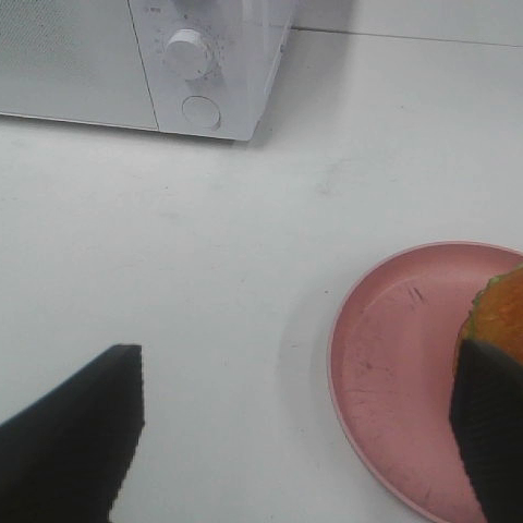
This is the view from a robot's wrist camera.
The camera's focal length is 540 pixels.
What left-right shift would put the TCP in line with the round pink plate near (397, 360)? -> right by 7.4 centimetres
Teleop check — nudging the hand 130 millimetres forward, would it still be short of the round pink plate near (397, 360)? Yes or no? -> yes
